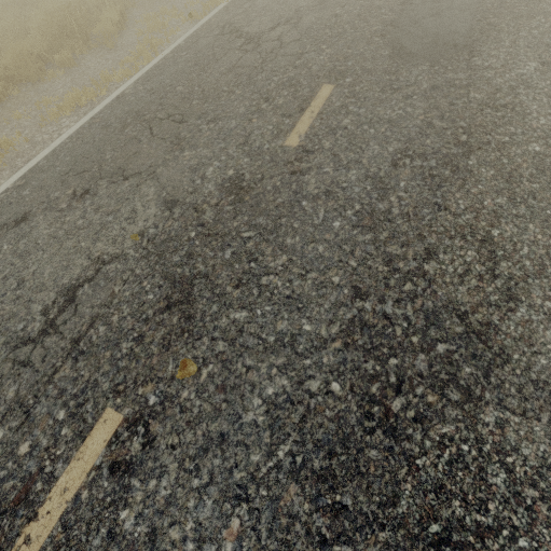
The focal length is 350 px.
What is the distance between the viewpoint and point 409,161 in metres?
3.99

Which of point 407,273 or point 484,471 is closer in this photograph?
point 484,471

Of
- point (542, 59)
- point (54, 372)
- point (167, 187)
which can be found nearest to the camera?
point (54, 372)

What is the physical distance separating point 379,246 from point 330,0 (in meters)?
6.32

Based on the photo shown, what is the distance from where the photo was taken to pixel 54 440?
2682mm

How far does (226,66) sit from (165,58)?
59.4 inches

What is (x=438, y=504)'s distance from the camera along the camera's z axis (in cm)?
230

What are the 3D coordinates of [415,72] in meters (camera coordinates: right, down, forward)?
(2.06, -2.99, 4.99)

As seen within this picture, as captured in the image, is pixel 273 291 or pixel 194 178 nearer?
pixel 273 291

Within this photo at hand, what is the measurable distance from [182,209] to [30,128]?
4.15 meters

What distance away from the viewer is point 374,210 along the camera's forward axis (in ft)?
11.9

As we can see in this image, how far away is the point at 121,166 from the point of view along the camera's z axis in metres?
4.56

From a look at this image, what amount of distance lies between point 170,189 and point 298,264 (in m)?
1.95

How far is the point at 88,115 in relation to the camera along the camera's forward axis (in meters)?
5.55

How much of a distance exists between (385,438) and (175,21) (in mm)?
9460

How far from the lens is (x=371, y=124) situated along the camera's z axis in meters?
4.43

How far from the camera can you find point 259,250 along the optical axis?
348 centimetres

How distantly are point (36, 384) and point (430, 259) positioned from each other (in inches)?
145

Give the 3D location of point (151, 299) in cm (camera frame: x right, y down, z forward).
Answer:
(-119, 22, 330)

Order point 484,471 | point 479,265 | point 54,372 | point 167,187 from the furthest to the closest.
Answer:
point 167,187 → point 479,265 → point 54,372 → point 484,471

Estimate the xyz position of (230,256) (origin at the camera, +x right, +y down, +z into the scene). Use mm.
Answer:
(-463, -203, 3478)

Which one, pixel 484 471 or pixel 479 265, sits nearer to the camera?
pixel 484 471

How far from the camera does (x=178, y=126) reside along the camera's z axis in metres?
4.92
